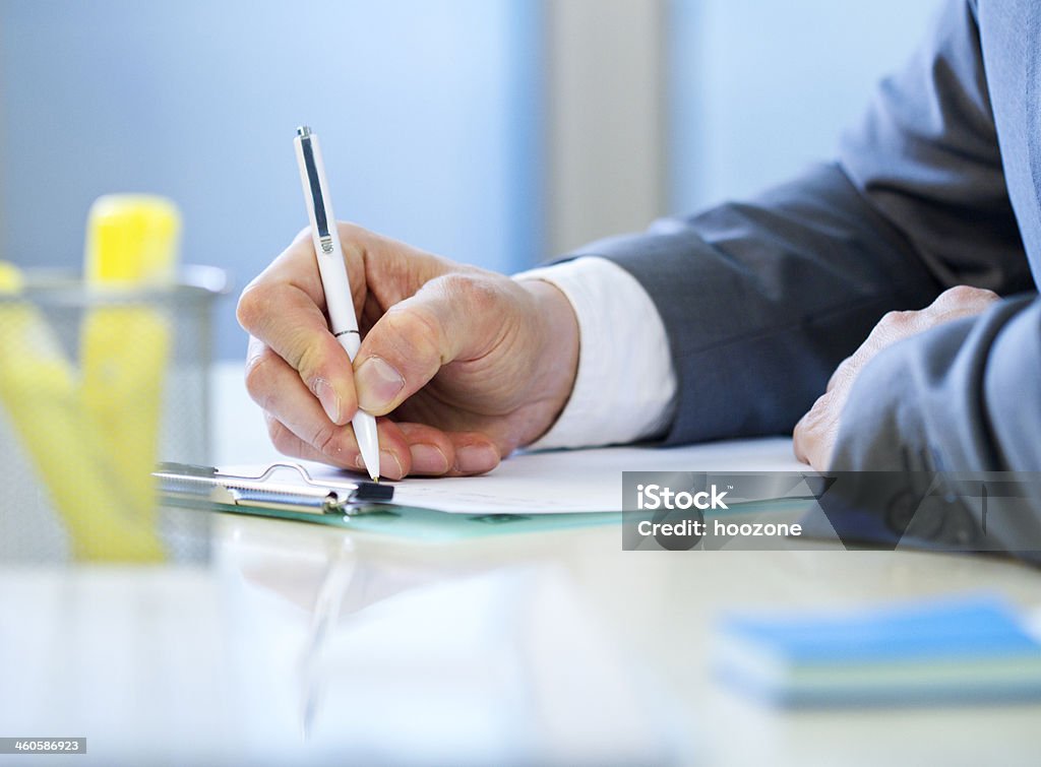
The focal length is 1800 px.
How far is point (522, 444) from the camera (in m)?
0.797
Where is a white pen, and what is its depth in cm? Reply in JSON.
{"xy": [333, 278], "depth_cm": 71.1}
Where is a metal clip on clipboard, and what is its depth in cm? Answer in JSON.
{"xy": [268, 491], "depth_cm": 62.5}
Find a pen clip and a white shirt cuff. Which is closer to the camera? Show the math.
Pen clip: at (314, 187), depth ≈ 69.8 cm
White shirt cuff: at (611, 358), depth ≈ 80.5 cm
Depths: 69.8 < 80.5
Closer to the camera: pen clip
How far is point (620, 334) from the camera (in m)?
0.804
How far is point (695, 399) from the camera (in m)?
0.800
